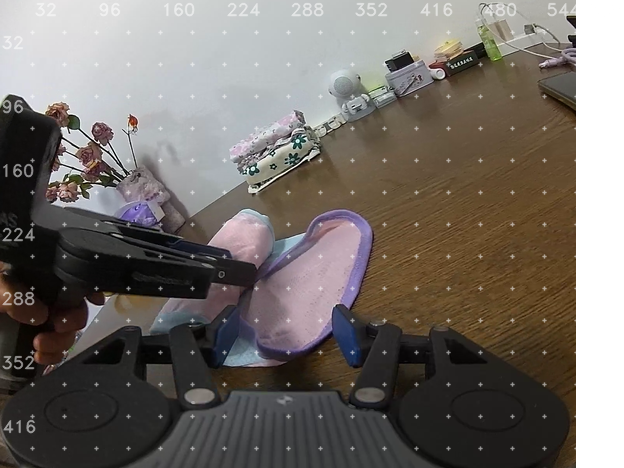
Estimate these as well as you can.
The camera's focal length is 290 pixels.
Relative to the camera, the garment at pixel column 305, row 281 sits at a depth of 23.2 cm.
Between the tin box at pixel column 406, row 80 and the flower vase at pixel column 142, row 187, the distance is 80.5 cm.
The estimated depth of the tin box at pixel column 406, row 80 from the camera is 59.7 cm.
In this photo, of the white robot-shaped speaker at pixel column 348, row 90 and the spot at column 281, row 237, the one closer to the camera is the spot at column 281, row 237.
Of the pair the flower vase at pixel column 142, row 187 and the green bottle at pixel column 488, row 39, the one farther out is the flower vase.
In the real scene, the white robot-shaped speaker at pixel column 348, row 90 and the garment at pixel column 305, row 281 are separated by 58.3 cm, point to point.
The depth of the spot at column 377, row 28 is 60.1 cm.
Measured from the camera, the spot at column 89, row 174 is 70.3 cm away.
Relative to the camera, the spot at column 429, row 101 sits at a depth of 46.0 cm.
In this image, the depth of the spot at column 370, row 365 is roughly 7.0 cm.
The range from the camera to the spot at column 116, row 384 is 5.2 cm.
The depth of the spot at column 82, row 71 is 73.1 cm.
